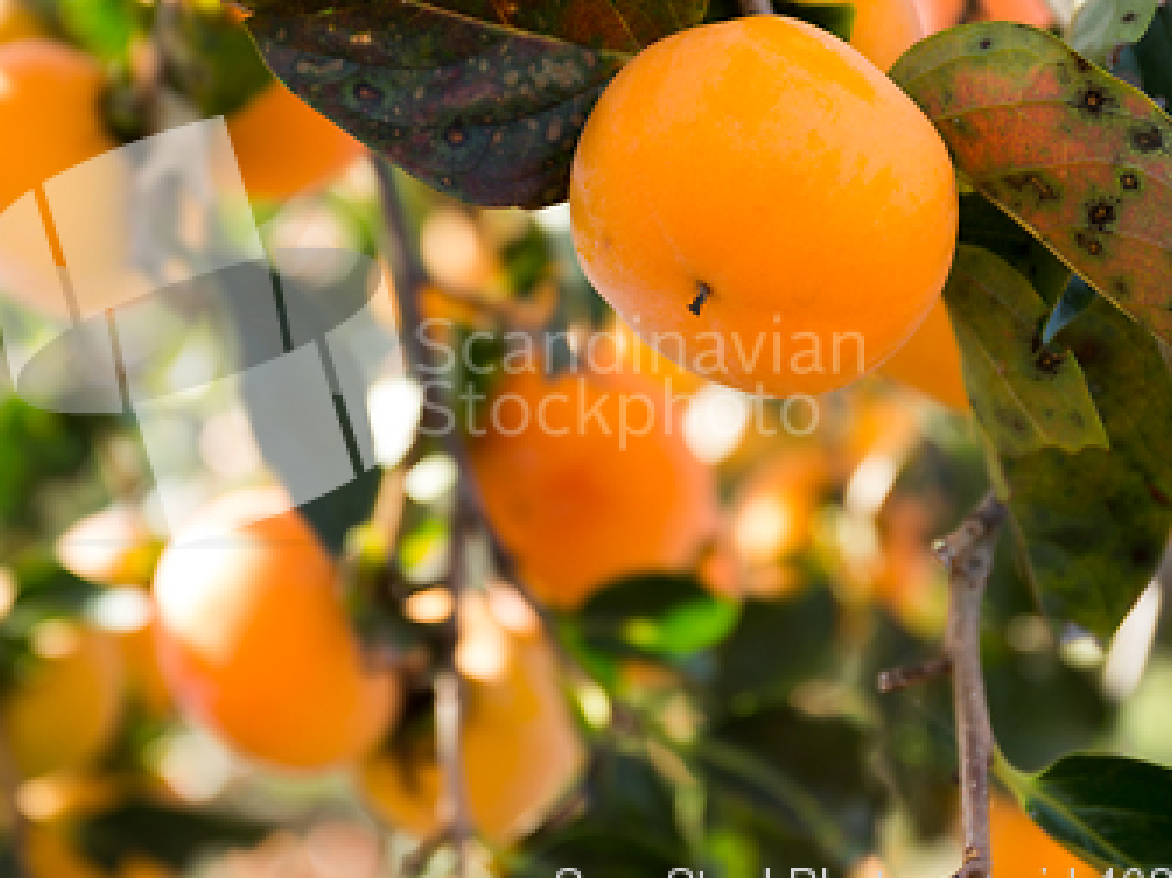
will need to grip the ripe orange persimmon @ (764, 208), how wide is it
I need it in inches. 2.7
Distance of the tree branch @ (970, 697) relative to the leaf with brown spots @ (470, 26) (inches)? 6.5
